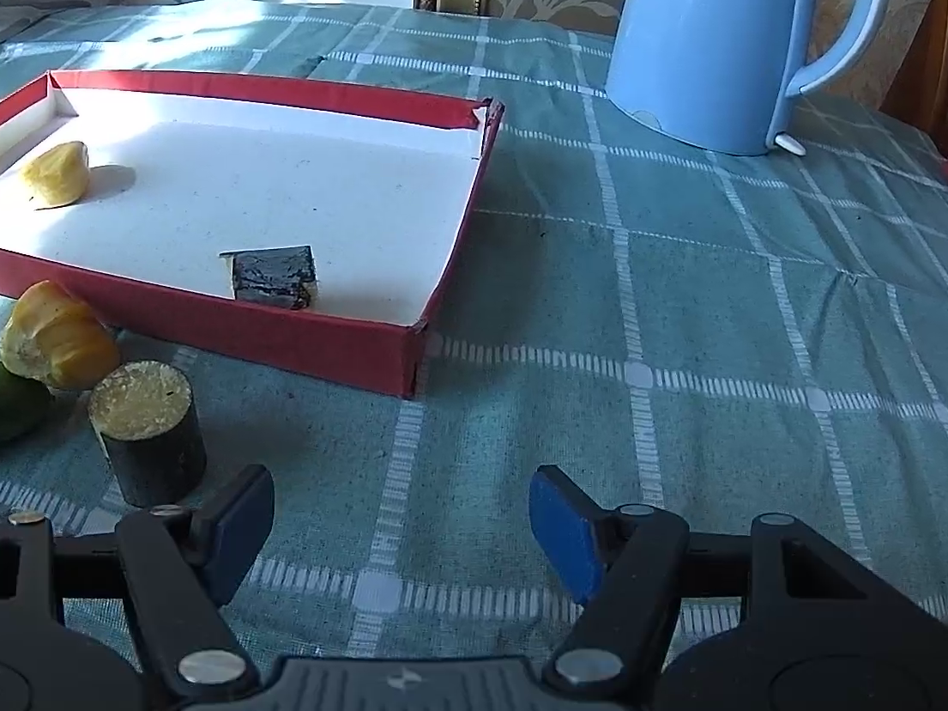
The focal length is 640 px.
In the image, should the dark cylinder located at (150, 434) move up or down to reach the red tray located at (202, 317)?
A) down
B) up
B
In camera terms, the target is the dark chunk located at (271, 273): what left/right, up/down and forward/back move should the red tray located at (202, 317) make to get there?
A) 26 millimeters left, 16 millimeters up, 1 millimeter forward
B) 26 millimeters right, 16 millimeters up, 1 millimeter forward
B
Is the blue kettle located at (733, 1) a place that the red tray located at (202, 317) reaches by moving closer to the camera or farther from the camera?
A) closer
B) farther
B
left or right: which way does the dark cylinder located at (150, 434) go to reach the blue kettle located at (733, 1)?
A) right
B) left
A
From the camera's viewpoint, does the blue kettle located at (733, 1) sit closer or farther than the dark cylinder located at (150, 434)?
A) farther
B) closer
A
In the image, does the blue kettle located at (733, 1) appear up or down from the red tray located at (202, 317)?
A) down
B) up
B
